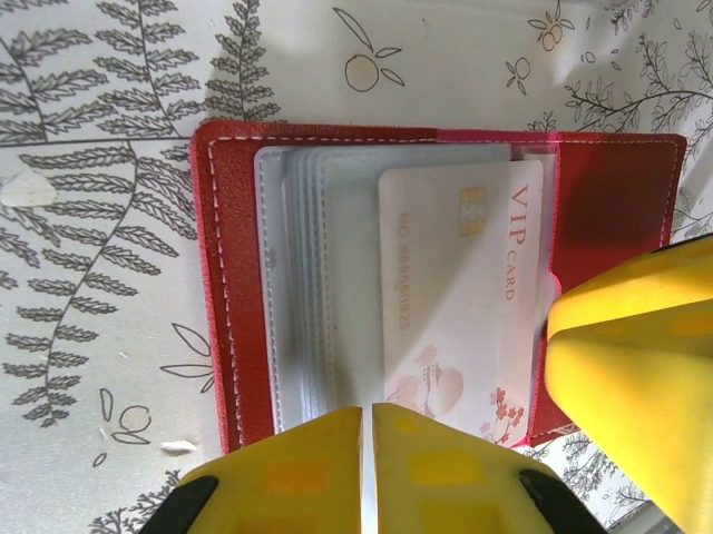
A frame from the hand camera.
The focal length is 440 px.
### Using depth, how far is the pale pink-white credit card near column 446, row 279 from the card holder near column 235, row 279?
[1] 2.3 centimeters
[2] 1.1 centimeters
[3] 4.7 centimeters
3

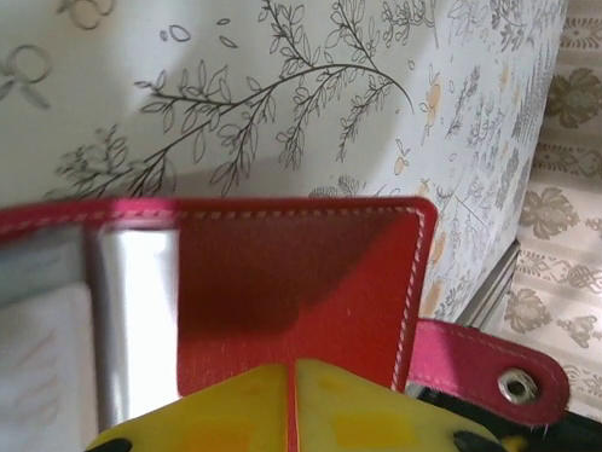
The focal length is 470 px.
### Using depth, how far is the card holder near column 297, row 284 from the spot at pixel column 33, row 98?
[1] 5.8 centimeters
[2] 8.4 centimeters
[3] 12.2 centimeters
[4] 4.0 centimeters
1

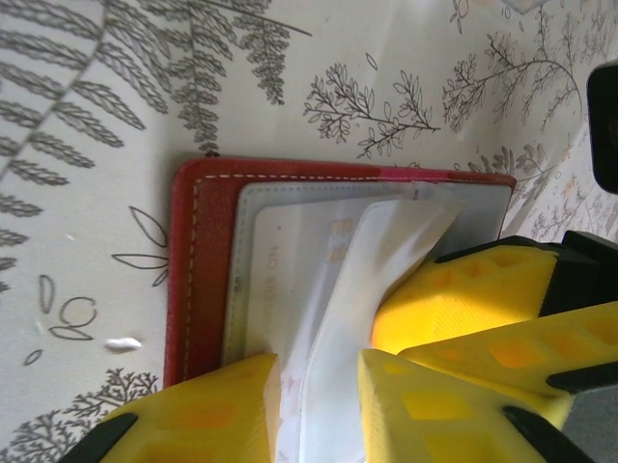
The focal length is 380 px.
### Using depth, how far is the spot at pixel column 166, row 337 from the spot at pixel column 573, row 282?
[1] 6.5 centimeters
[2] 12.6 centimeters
2

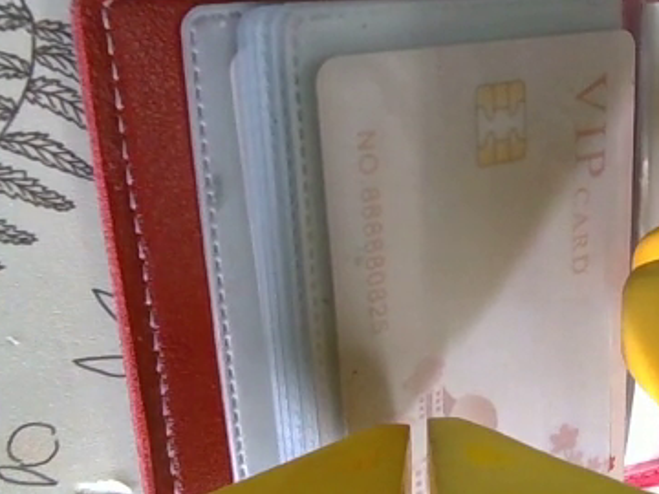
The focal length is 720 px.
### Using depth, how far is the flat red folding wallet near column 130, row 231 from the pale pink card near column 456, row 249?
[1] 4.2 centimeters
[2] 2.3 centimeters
1

